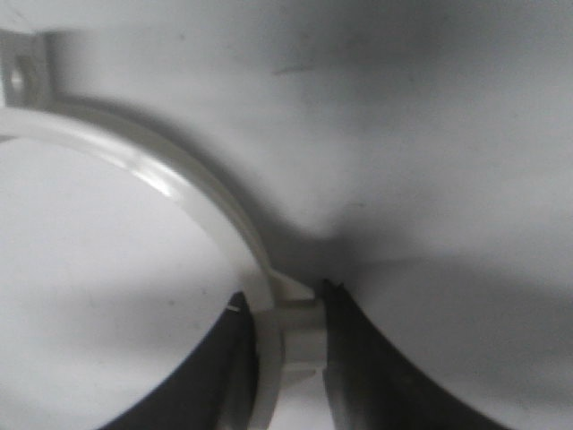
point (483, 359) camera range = 13 cm.
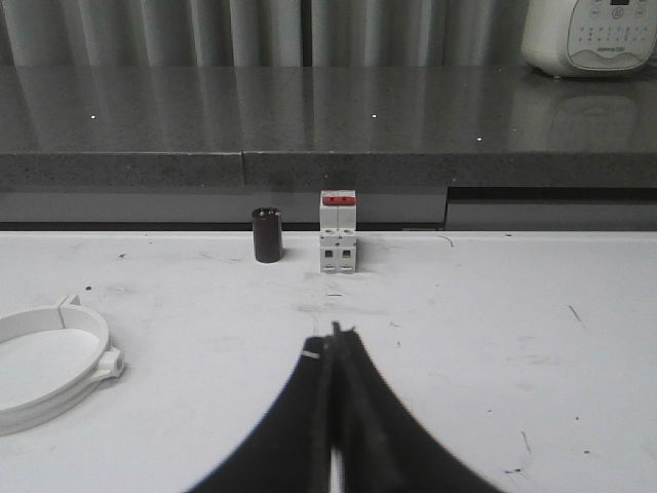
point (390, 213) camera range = 59 cm.
